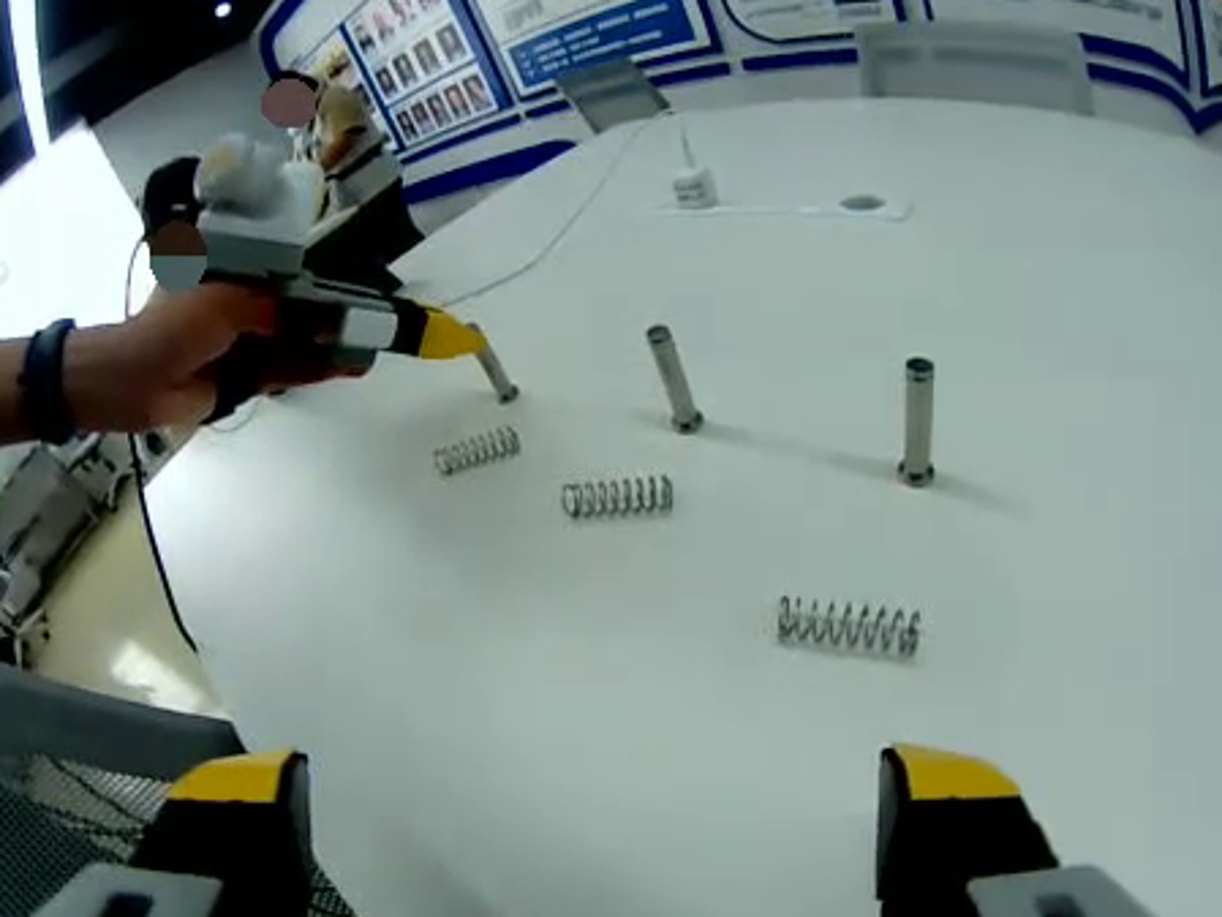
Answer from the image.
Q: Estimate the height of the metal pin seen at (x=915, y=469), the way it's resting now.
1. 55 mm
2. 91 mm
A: 1
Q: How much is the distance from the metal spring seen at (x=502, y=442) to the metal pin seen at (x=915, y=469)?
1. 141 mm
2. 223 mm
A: 2
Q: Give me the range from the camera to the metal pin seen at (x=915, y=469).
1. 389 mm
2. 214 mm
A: 2
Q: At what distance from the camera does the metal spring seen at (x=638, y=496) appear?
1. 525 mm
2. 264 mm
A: 2
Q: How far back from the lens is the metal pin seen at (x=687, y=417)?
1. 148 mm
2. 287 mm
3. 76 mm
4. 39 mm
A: 2
